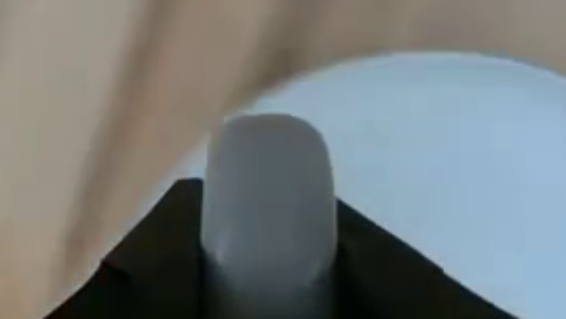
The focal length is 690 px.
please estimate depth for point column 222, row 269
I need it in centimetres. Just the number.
7.6
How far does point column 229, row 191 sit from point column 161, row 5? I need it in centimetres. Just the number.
18.3
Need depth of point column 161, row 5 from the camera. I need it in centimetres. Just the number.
24.9
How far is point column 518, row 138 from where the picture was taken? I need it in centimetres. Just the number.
24.4
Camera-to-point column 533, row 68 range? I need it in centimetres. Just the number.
23.7
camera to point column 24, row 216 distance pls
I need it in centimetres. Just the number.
25.9
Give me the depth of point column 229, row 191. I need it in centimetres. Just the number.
8.1
